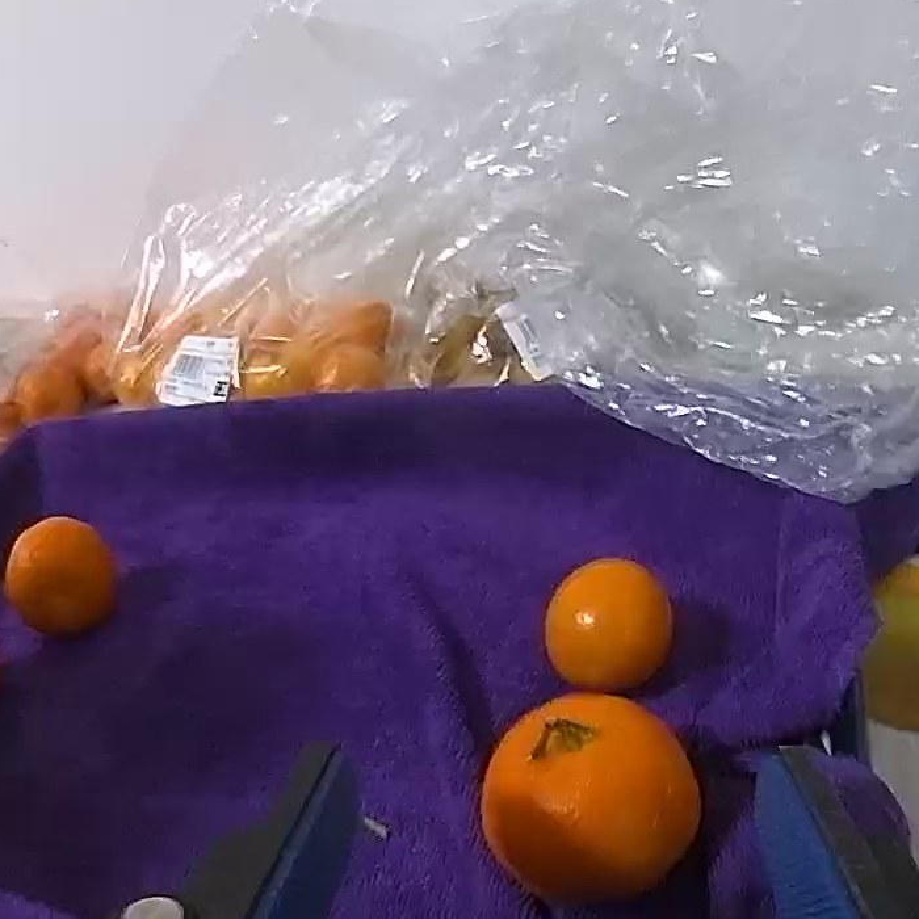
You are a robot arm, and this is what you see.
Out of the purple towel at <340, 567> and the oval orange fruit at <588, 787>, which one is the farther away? The purple towel
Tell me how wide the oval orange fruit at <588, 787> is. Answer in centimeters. Roughly 4.2 cm
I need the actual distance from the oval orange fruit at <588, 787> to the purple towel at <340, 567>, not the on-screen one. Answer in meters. Roughly 0.140 m
